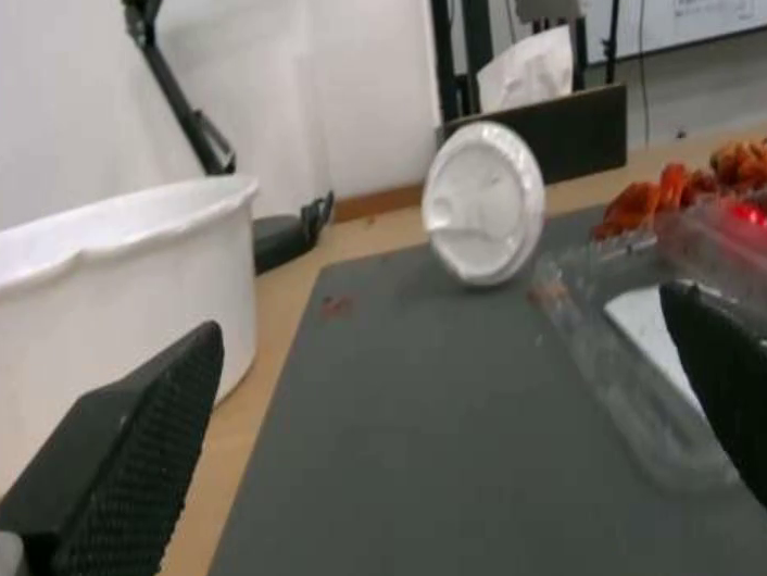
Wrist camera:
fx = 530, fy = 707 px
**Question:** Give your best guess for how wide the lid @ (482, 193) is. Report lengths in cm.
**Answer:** Something like 8.6 cm.

